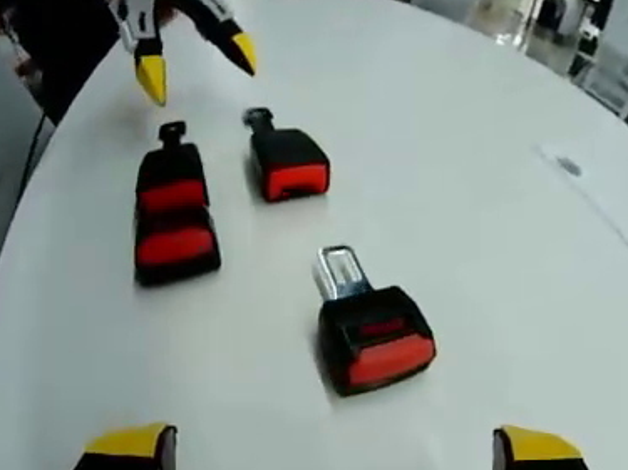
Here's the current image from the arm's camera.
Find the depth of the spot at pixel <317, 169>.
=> 25.7 centimetres
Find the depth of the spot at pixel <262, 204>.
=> 26.2 centimetres
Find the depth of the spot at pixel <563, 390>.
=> 16.6 centimetres
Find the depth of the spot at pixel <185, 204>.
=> 23.1 centimetres
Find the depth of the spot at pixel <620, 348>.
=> 18.6 centimetres
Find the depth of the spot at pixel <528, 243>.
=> 25.8 centimetres
